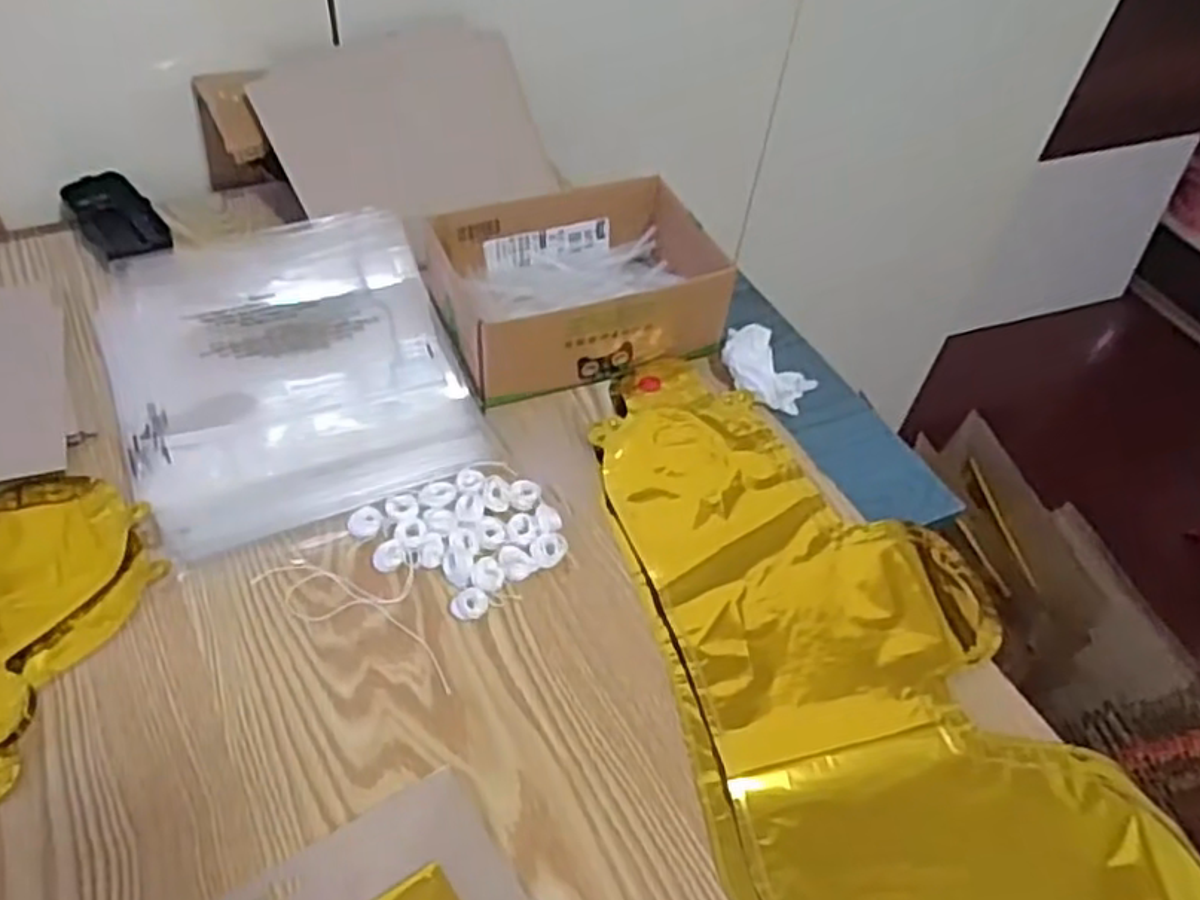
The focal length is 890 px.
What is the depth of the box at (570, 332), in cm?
62.0
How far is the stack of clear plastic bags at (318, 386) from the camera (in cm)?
59.8
